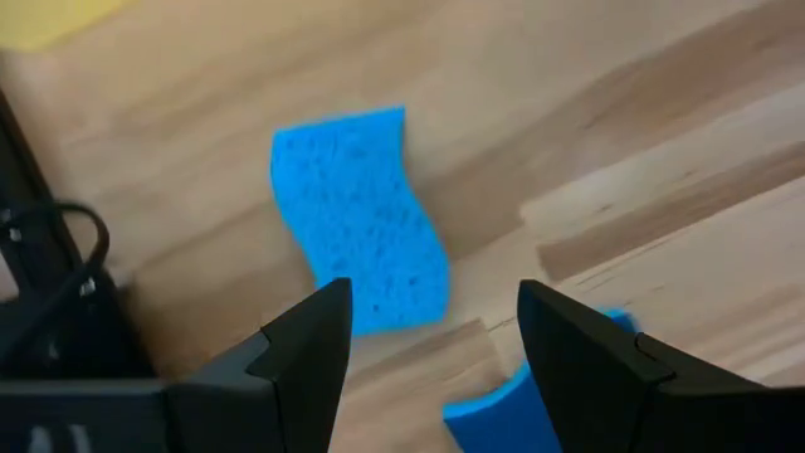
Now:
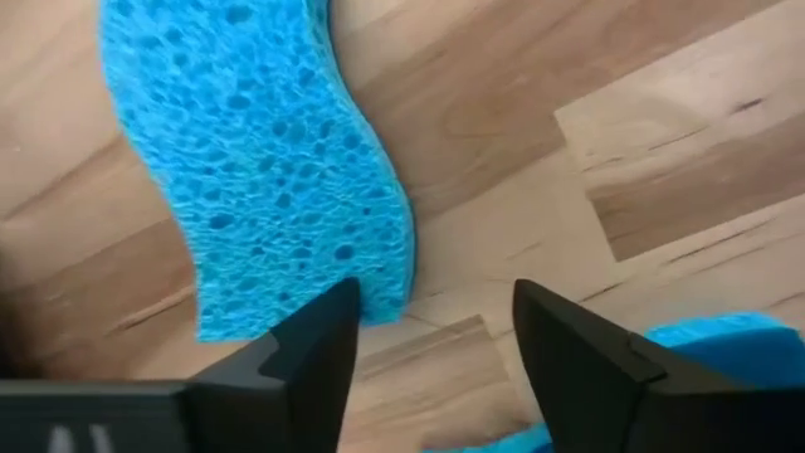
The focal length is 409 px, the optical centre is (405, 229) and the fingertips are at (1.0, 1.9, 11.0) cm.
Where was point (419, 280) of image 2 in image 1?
[448, 297]
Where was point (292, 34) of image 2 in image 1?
[390, 163]
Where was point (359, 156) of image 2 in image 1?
[427, 229]
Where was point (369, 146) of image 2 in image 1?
[432, 224]
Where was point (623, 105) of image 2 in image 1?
[551, 205]
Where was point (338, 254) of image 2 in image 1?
[410, 282]
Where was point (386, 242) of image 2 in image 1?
[440, 274]
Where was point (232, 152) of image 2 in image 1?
[349, 225]
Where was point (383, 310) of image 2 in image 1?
[434, 314]
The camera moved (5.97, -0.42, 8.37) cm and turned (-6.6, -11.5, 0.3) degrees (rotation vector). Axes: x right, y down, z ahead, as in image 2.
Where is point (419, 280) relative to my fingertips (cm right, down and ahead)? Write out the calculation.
Match in image 1: (448, 297)
Lens distortion: small
With the camera's turn undone = (448, 297) rotated by (6.6, 11.5, -0.3) degrees = (533, 251)
Shift in x = 533 − 419 = 114 px
Pixels from centre = 533 − 405 = 128 px
Depth = (focal length × move right − pixels from centre × move ahead) / shift = (409 × 5.97 − 128 × 8.37) / 114 = (2441.73 − 1071.36) / 114 = 1370.37 / 114 = 12.0 cm
Right of the camera = (x − centre x) × depth / focal length = (419 − 405) × 12.0 / 409 = 0.4 cm
Down from the camera = (y − centre y) × depth / focal length = (280 − 229) × 12.0 / 409 = 1.5 cm
Offset = (right, down, depth) − fingertips = (0.4, 1.5, 12.0) − (1.0, 1.9, 11.0) = (-0.6, -0.4, 1.0) cm
Between the fingers? maybe
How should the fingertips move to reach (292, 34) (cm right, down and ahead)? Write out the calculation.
Match in image 1: (390, 163)
Lens distortion: small
With the camera's turn undone = (390, 163) rotated by (6.6, 11.5, -0.3) degrees = (473, 112)
Shift in x = 473 − 292 = 181 px
Pixels from centre = 473 − 405 = 68 px
Depth = (focal length × move right − pixels from centre × move ahead) / shift = (409 × 5.97 − 68 × 8.37) / 181 = (2441.73 − 569.16) / 181 = 1872.57 / 181 = 10.3 cm
Right of the camera = (x − centre x) × depth / focal length = (292 − 405) × 10.3 / 409 = -2.8 cm
Down from the camera = (y − centre y) × depth / focal length = (34 − 229) × 10.3 / 409 = -4.9 cm
Offset = (right, down, depth) − fingertips = (-2.8, -4.9, 10.3) − (1.0, 1.9, 11.0) = (-3.8, -6.8, -0.7) cm
Between the fingers? no
